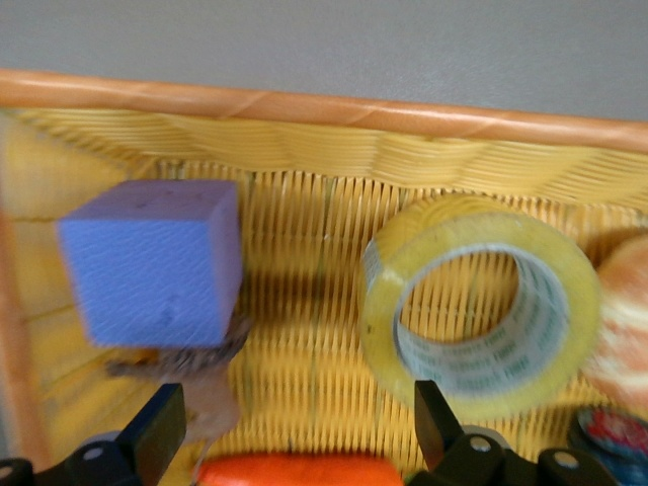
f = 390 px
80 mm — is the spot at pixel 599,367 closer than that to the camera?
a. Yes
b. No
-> b.
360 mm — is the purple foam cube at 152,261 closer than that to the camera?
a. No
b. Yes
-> b.
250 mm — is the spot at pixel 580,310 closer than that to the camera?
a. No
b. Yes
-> b.
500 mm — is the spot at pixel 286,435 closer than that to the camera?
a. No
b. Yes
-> b.
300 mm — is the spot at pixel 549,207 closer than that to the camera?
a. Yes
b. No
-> a.
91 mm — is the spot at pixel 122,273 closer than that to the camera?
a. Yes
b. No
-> b.
